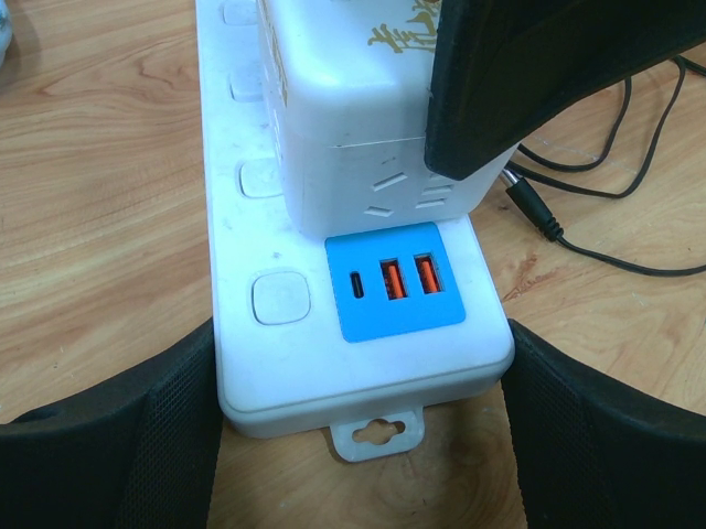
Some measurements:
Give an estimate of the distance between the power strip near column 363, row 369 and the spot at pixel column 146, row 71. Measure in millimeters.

Approximately 175 mm

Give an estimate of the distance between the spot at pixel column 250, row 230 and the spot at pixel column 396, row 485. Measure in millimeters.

Approximately 83 mm

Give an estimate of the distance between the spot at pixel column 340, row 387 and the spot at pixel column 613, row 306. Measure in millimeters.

Approximately 107 mm

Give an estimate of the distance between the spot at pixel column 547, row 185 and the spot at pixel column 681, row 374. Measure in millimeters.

Approximately 84 mm

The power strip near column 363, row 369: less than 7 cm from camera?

No

